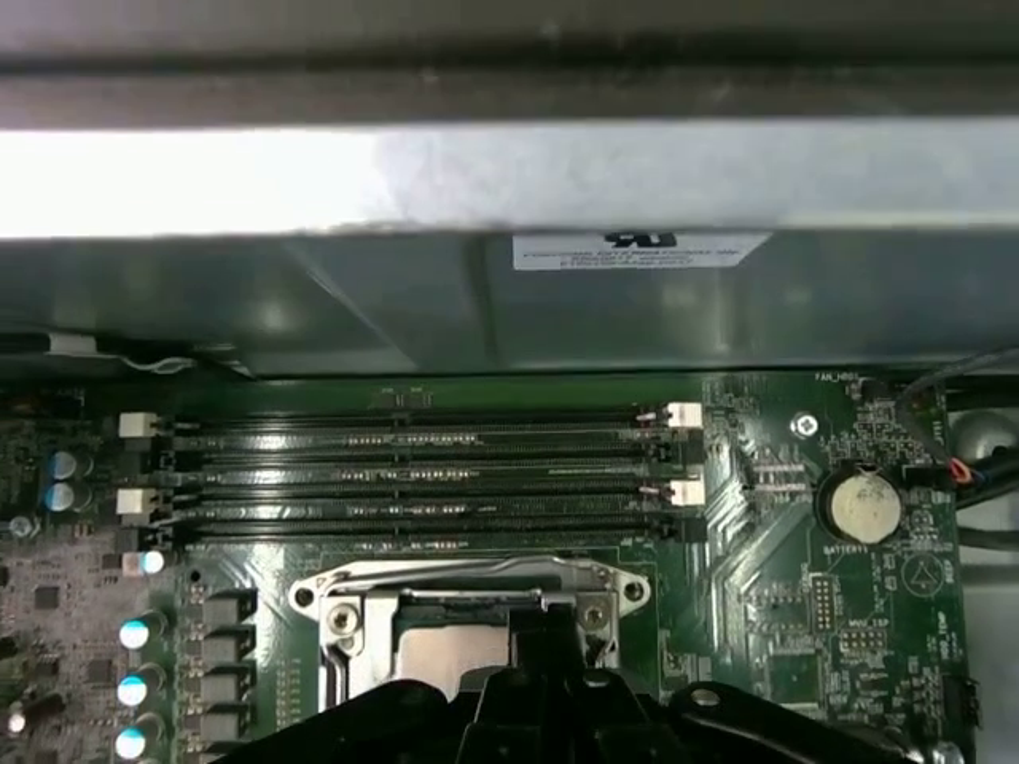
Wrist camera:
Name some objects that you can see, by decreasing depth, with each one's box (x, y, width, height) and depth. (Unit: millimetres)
1. black cable: [946, 374, 73, 38]; 201 mm
2. black cable: [958, 527, 61, 25]; 198 mm
3. black cable: [955, 476, 64, 35]; 194 mm
4. black cable: [970, 447, 49, 34]; 193 mm
5. cylindrical capacitor: [48, 450, 46, 31]; 175 mm
6. cylindrical capacitor: [43, 482, 49, 31]; 174 mm
7. cylindrical capacitor: [140, 551, 27, 25]; 173 mm
8. cylindrical capacitor: [119, 610, 48, 39]; 171 mm
9. green motherboard: [0, 371, 973, 393]; 170 mm
10. cylindrical capacitor: [116, 662, 50, 46]; 170 mm
11. cylindrical capacitor: [115, 713, 51, 48]; 168 mm
12. cylindrical capacitor: [6, 692, 59, 43]; 166 mm

